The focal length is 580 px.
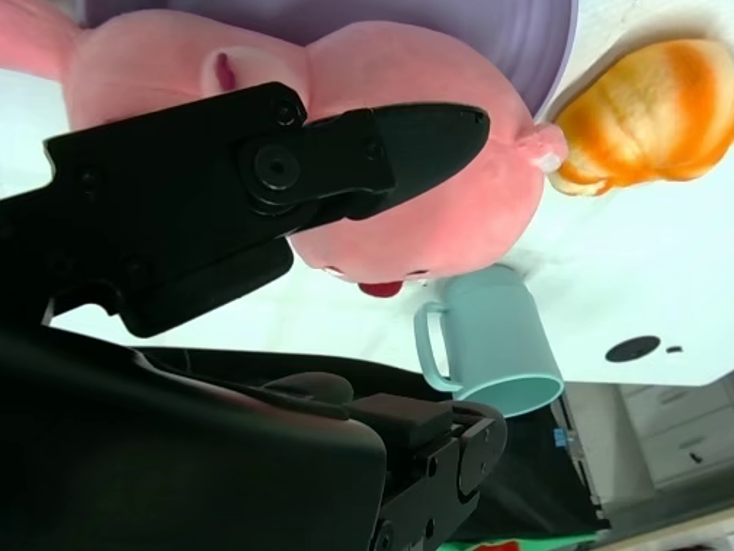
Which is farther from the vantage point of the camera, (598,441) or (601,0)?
(598,441)

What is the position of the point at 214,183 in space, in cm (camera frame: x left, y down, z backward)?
(2.2, -1.3, -8.5)

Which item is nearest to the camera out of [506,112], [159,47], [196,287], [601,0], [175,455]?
[175,455]

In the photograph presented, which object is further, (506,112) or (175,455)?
(506,112)

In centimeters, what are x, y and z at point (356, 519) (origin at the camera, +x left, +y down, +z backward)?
(0.1, 3.5, -8.0)

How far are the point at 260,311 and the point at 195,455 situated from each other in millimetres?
410

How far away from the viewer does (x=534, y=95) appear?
269 mm

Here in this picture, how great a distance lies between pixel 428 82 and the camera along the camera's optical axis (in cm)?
18.8

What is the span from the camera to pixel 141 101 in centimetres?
16.7

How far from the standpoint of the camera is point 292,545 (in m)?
0.07

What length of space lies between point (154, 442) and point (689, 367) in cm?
69.9

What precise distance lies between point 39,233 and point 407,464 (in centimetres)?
7.6

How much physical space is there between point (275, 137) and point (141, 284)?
3.0 cm

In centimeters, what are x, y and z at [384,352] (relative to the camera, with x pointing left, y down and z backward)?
(-1.6, 7.1, -52.9)

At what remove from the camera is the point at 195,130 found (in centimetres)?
8.4

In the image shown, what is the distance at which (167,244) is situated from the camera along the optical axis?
8.1cm

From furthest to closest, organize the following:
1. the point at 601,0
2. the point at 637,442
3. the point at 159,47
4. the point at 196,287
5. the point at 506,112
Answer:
1. the point at 637,442
2. the point at 601,0
3. the point at 506,112
4. the point at 159,47
5. the point at 196,287

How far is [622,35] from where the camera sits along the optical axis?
27.0cm

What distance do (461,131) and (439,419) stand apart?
2.37 inches

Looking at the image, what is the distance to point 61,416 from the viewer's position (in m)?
0.06

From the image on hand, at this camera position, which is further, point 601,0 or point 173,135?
point 601,0

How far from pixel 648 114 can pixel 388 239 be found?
5.94 inches

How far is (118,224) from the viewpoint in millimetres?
77
